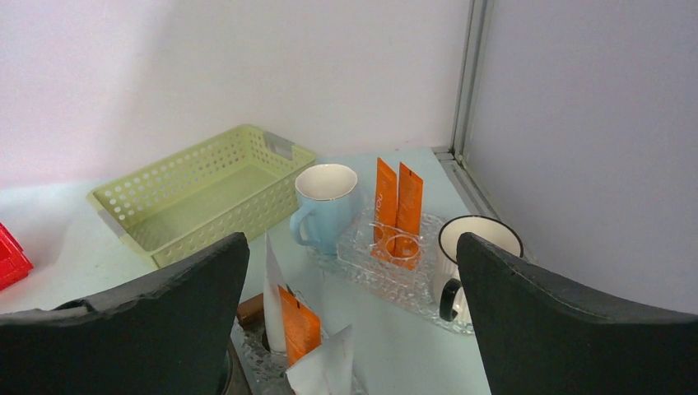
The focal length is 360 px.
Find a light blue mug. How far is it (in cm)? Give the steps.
Location: (326, 184)
Opposite edges: (319, 251), (330, 163)
Span in the image = √((330 - 319)² + (251 - 163)²) = 89 px
Physical span ≈ 12.1 cm
Depth = focal length · physical span / span in the image = 360 · 12.1 / 89 = 48.9 cm
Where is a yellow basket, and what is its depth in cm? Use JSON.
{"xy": [216, 191], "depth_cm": 64.8}
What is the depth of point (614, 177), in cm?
38.5
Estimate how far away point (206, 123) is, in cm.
68.2
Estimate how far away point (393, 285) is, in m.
0.458
